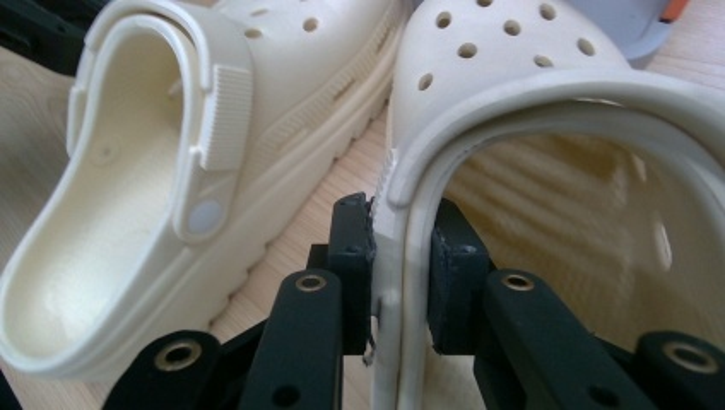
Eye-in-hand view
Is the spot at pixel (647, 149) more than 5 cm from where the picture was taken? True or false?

True

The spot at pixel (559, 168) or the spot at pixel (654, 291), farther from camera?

spot at pixel (559, 168)

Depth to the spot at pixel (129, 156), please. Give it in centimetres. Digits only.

18.9

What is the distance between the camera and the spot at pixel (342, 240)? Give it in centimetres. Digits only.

8.1

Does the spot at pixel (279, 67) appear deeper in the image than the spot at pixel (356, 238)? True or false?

True

